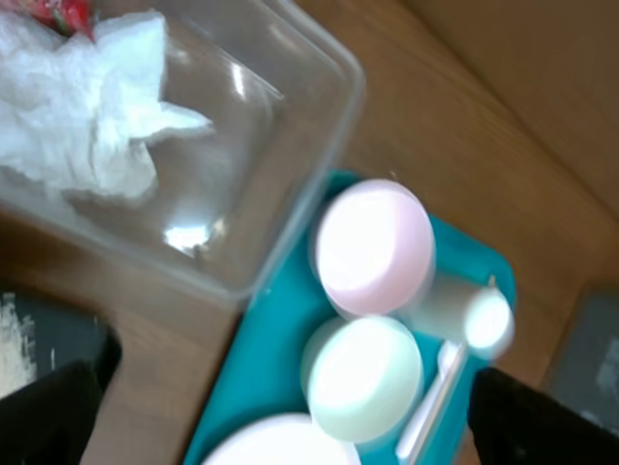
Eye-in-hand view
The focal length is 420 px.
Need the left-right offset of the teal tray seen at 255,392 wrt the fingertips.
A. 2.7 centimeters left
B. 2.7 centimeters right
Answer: A
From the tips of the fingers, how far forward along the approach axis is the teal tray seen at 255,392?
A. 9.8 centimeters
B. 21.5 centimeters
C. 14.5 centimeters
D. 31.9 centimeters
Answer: B
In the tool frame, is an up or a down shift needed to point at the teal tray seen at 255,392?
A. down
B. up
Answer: A
